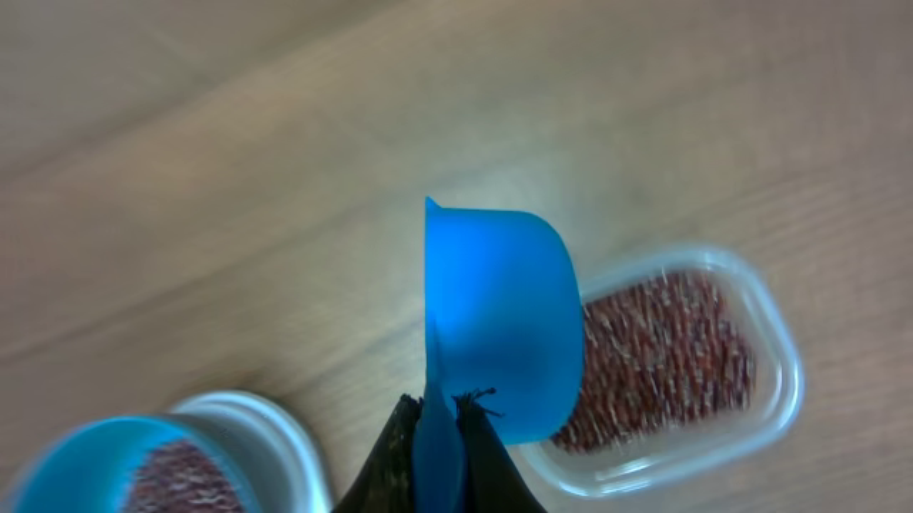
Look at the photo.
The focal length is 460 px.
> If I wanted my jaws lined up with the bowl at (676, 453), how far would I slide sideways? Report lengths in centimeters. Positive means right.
+12.9
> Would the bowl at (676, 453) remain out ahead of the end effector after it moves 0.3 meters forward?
No
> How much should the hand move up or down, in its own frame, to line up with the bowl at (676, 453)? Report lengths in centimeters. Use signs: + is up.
-14.4
